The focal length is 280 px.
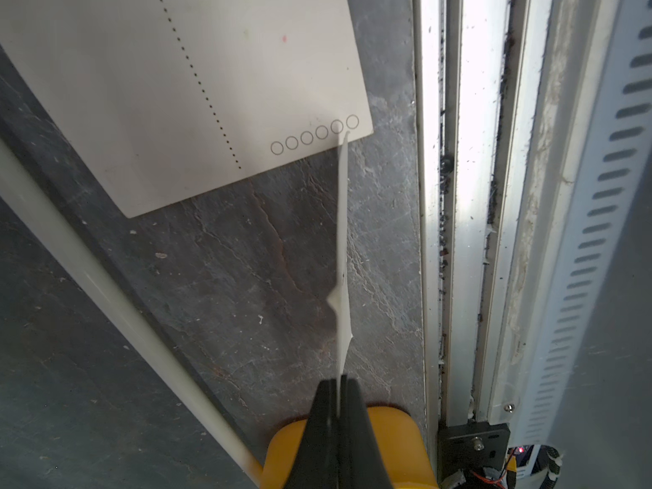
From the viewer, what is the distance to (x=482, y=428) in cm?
27.4

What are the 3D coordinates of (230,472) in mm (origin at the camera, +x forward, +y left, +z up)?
(310, 100, -227)

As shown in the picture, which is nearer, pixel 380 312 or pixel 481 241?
pixel 481 241

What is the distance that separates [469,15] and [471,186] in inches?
3.02

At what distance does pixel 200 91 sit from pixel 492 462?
407mm

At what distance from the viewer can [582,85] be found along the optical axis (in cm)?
13.1

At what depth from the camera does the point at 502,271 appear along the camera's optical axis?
0.617 feet

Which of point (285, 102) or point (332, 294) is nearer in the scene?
point (285, 102)

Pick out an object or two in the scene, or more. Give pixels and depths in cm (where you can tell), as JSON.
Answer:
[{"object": "postcard", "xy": [341, 255]}, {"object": "white rod", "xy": [59, 242], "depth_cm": 16.7}]

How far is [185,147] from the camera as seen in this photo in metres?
0.14

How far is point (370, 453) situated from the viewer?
0.07 meters

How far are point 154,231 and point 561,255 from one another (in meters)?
0.25

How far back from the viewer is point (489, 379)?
0.24 metres

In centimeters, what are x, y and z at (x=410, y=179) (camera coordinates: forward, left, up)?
(15.3, -4.7, 3.4)

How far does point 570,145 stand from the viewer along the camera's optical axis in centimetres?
14.6

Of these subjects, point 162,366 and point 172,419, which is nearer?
point 162,366

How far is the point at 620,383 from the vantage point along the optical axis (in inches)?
9.81

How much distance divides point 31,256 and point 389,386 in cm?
26.2
